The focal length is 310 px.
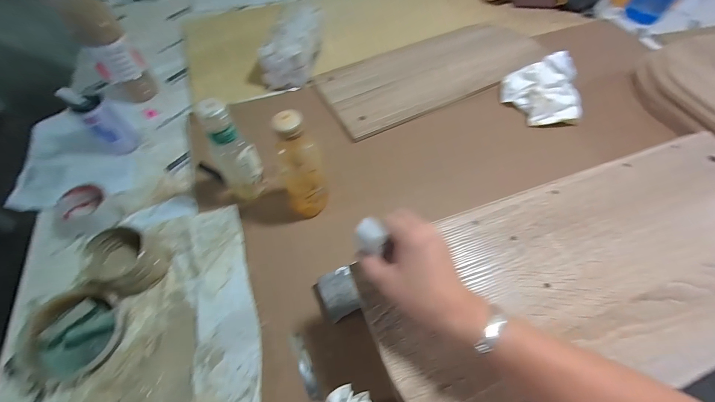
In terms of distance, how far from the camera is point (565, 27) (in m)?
0.859

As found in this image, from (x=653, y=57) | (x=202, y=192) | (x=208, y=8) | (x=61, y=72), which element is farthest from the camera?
(x=61, y=72)

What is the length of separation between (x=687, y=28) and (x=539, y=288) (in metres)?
1.181

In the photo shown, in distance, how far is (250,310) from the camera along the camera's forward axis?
484 millimetres

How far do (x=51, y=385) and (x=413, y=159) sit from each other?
71.5cm

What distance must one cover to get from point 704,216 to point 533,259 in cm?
24.7

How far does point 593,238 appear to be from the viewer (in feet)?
1.280

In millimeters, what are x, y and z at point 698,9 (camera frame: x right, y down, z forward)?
(1160, -652, 1063)

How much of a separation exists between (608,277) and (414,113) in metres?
0.490

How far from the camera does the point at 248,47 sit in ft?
2.952

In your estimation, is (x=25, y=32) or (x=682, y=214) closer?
(x=682, y=214)

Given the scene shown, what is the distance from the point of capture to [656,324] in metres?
0.335

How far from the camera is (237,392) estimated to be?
425mm

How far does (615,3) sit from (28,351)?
1.655 metres

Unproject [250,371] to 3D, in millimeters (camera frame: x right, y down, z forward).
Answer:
(-150, 239, 438)

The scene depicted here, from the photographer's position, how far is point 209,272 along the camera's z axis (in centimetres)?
50.8

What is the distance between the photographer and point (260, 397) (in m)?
0.417

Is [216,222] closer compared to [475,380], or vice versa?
[475,380]

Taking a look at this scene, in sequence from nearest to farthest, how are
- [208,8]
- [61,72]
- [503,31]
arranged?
1. [503,31]
2. [208,8]
3. [61,72]

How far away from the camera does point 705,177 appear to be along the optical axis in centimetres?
43.8

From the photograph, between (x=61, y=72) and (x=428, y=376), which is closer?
(x=428, y=376)

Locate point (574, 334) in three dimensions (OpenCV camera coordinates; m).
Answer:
(0.228, 0.140, 0.328)

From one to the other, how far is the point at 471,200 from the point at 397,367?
1.698 feet
